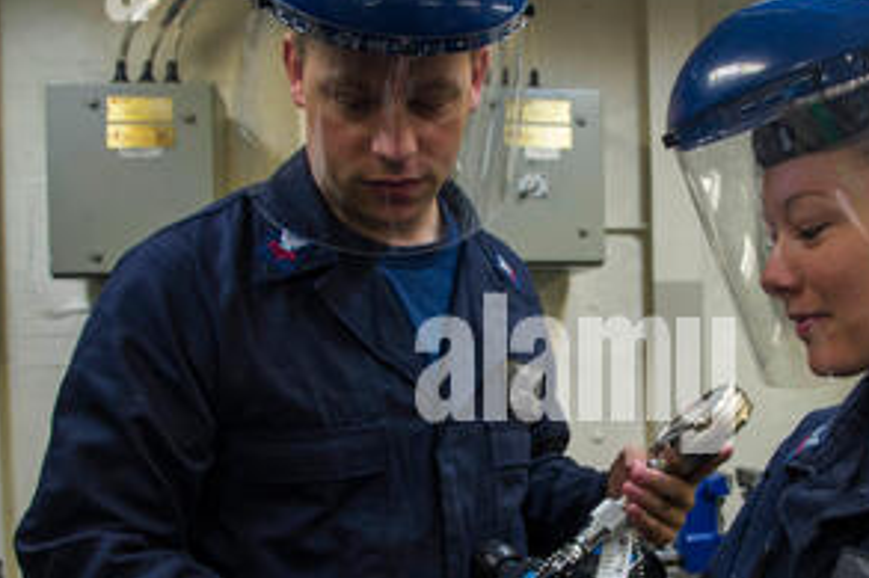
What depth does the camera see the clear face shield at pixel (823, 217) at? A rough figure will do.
0.84 meters
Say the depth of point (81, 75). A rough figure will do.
1.28 meters
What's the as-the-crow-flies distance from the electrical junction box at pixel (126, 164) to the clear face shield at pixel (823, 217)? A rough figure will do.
1.03 meters
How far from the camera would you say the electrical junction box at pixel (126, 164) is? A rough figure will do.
1.42 meters
